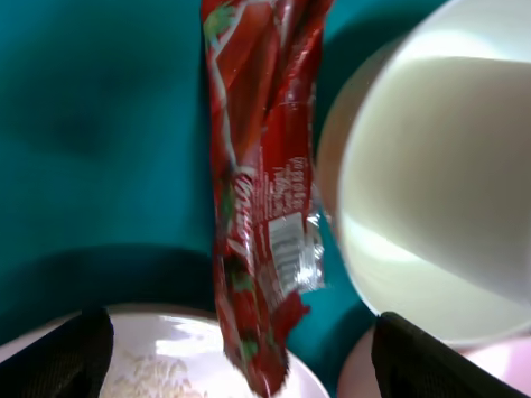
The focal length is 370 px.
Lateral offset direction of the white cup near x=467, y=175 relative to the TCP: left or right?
Right.

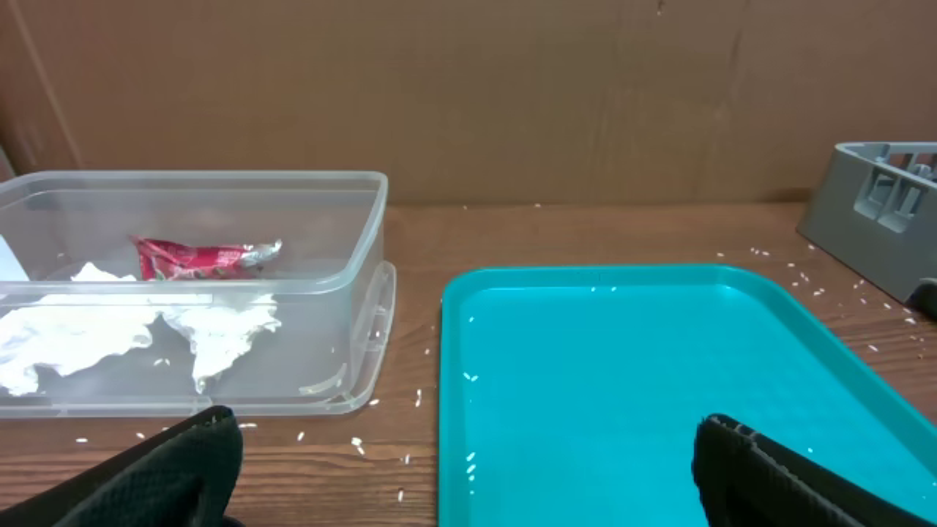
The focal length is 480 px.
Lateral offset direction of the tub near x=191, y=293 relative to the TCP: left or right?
Left.

